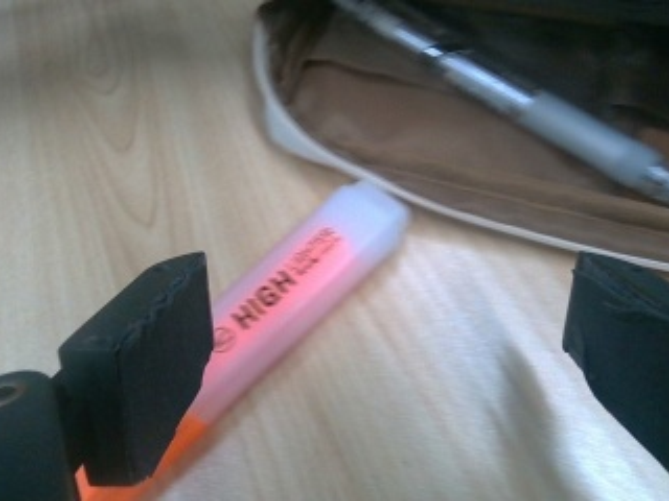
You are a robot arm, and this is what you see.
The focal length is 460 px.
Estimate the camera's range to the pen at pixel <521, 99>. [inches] 5.7
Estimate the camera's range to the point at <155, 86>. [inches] 7.6
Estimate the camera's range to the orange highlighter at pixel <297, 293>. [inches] 5.0
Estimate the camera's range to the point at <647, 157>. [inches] 4.9
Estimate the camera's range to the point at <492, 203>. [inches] 5.4
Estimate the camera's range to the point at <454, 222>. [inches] 5.7
